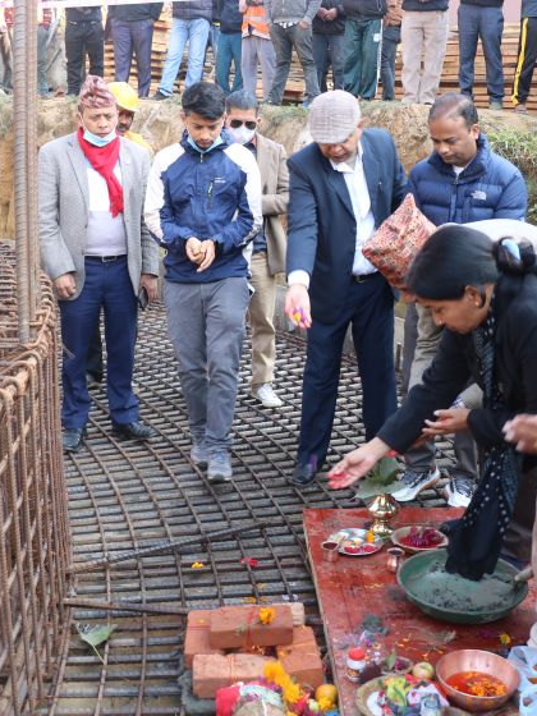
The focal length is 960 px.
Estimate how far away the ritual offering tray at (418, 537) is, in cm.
404.7
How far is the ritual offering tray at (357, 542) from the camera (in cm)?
404.3
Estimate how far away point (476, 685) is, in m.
3.107
